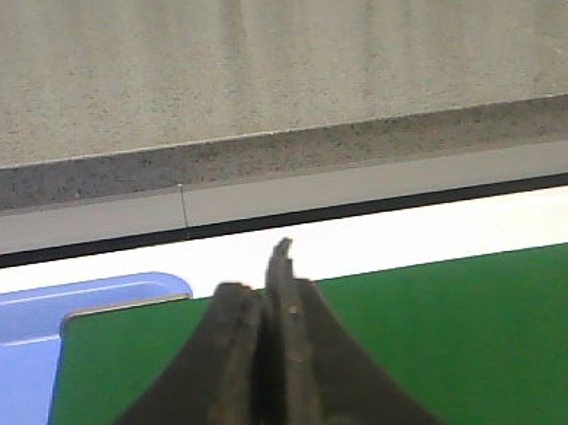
The depth of the point at (445, 205) is 64.4cm.
The distance between the lens and the point at (292, 193) is 61.7cm.
Relative to the camera, the point at (163, 147) sits at a depth of 57.2cm.
Along the camera's viewing axis, the point at (456, 93) is 62.3cm out.
Between the point at (90, 364) and the point at (288, 86), the more distant from the lens is the point at (288, 86).
The camera sees the point at (254, 300) at a depth of 10.4cm.
